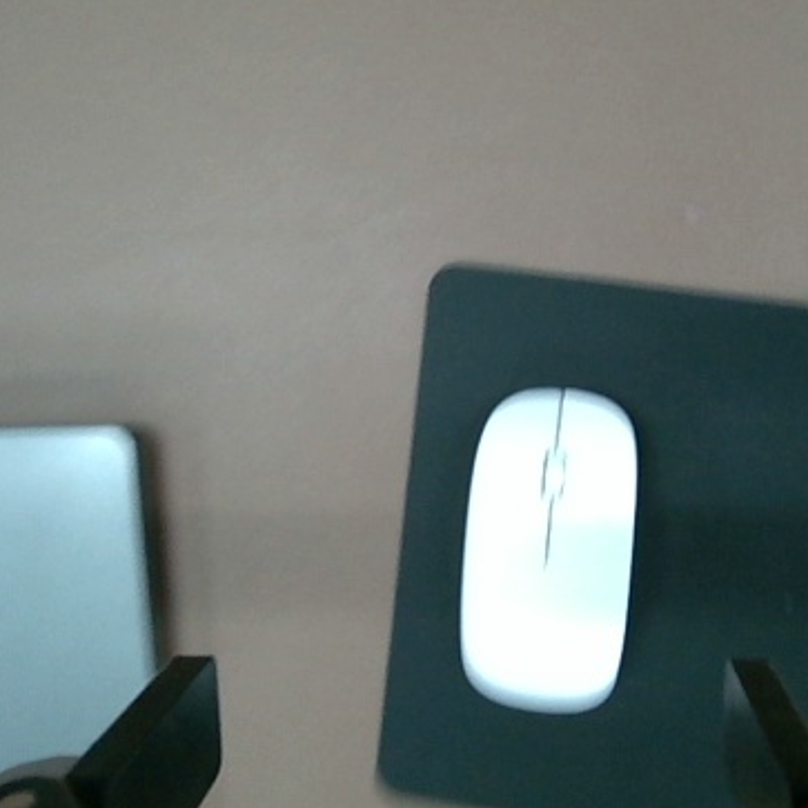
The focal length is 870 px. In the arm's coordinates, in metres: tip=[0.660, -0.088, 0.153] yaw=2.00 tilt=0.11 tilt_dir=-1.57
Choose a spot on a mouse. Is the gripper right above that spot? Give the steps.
Mouse: pixel (546, 570)
Spot straight below the gripper: (536, 543)
Error right in the picture ≈ 0.003 m
Error up in the picture ≈ -0.010 m
Picture right, in the arm's axes = (cos(yaw), sin(yaw)) = (cos(2.00), sin(2.00)) = (-0.416, 0.909)
Picture up, in the arm's axes = (-sin(yaw), cos(yaw)) = (-0.909, -0.416)
Move = error right × picture right + error up × picture up = 0.003 × (-0.416, 0.909) + (-0.010) × (-0.909, -0.416) = (0.008, 0.007) m
New position = tip + move = (0.660, -0.088) + (0.008, 0.007) = (0.668, -0.081) m
Length of the move = √(0.008² + 0.007²) = 0.011 m
Lined up (within 0.02 m)? 0.011 < 0.02, so yes
